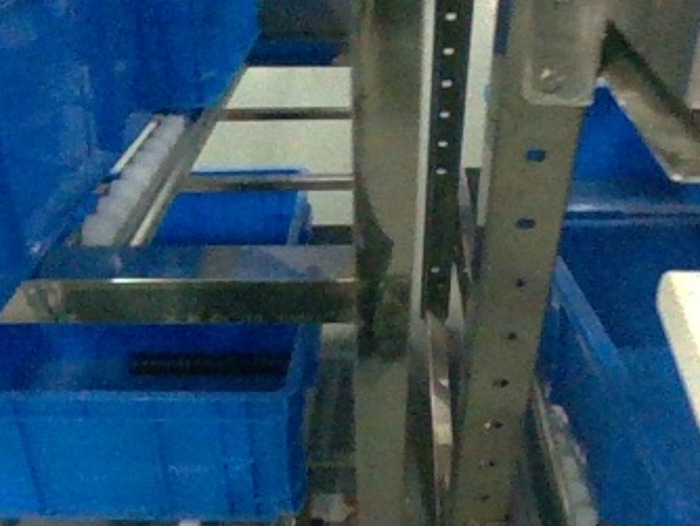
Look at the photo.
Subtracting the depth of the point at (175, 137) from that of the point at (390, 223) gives -312 mm.
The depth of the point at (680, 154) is 384 mm.
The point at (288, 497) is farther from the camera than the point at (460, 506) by 123 mm.
